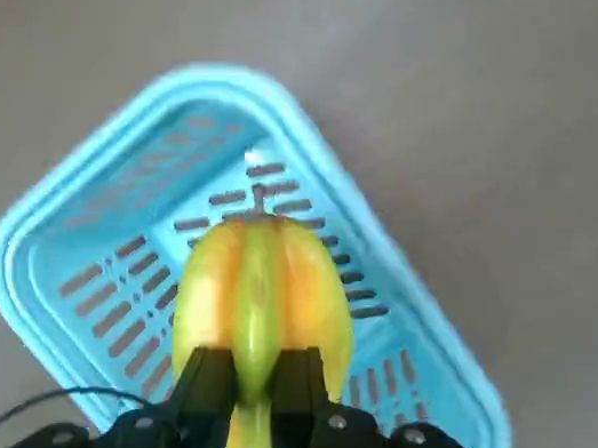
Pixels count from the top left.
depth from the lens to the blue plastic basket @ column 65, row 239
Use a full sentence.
The blue plastic basket @ column 65, row 239 has a depth from the camera of 12.4 inches.
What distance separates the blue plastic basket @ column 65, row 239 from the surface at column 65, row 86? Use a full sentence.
Taking depth into account, the blue plastic basket @ column 65, row 239 and the surface at column 65, row 86 are 7.5 inches apart.
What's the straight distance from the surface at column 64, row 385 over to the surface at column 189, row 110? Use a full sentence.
As the crow flies, the surface at column 64, row 385 to the surface at column 189, row 110 is 8.1 inches.
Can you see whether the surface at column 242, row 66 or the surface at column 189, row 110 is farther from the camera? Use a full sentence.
Between the surface at column 189, row 110 and the surface at column 242, row 66, the one that lies farther from the camera is the surface at column 242, row 66.
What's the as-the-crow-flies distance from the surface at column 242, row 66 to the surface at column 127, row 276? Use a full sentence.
The surface at column 242, row 66 and the surface at column 127, row 276 are 8.4 inches apart.
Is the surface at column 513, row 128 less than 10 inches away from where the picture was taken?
nope
